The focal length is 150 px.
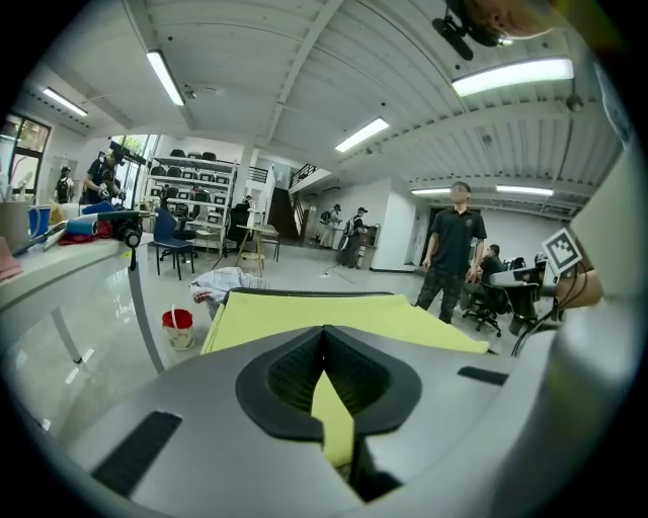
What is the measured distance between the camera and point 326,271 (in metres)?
3.214

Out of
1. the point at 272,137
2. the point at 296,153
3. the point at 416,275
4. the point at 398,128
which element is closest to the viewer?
the point at 398,128

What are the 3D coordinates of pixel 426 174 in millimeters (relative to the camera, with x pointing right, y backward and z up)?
(2642, -3119, 1991)

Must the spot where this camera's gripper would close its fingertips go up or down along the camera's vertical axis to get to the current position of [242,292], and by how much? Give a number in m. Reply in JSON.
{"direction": "down", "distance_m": 0.054}

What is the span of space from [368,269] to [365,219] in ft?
5.085

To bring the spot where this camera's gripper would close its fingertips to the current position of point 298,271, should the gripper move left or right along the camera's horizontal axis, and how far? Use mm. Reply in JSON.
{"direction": "left", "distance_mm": 441}

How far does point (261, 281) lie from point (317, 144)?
335.0 centimetres

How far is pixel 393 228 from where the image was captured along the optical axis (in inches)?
161.36

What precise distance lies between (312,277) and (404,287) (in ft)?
6.829

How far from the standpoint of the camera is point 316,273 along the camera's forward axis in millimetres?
2895

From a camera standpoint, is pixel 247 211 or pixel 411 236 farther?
pixel 411 236

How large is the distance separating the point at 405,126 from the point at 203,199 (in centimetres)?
386.8

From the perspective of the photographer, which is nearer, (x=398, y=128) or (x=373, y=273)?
(x=398, y=128)

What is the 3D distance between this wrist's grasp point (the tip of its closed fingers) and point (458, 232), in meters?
1.483

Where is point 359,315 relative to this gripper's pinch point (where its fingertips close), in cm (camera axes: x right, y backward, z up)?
(9.6, -27.6, -11.2)

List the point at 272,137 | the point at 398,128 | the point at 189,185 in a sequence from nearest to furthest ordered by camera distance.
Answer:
the point at 398,128 < the point at 189,185 < the point at 272,137

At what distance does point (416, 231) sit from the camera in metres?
4.851

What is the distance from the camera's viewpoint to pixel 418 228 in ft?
15.866

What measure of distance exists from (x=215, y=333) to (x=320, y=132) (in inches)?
136.20

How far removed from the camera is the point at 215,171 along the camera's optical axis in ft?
8.725

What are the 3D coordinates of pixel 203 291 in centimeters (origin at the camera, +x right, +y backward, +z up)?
(-61.0, -66.0, -19.8)

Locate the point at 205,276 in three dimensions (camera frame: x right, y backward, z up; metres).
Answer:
(-0.709, -0.795, -0.141)

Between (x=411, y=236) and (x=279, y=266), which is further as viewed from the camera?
(x=411, y=236)

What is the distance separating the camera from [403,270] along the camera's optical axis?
16.052ft

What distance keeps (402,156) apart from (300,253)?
339.8cm

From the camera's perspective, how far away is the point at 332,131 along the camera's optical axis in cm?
245.1

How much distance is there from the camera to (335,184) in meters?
5.443
